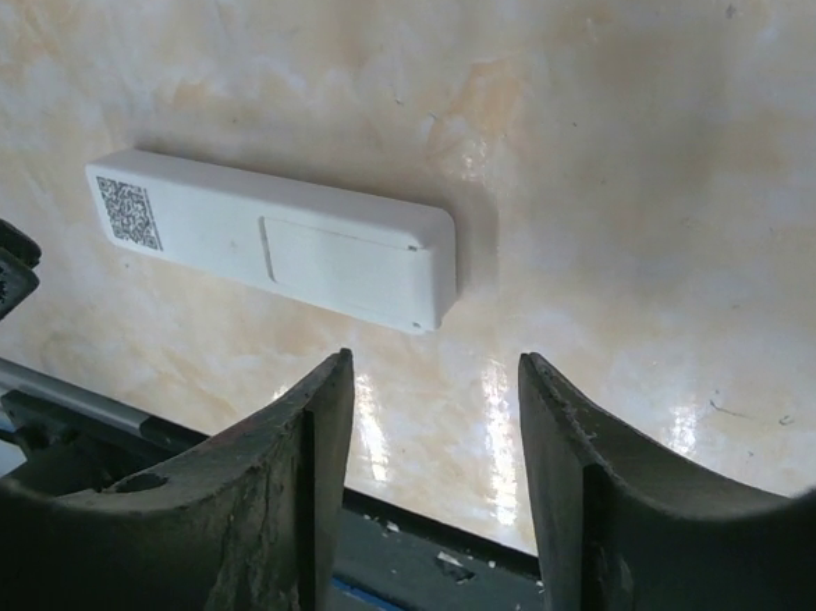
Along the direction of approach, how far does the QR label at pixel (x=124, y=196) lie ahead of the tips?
8.6 centimetres ahead.
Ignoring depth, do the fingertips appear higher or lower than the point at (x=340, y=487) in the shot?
In the shot, the fingertips appear higher than the point at (x=340, y=487).
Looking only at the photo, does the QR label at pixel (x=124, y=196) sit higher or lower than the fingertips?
The QR label at pixel (x=124, y=196) is higher in the photo.
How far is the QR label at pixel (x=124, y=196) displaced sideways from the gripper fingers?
Should be 11.6 centimetres left.
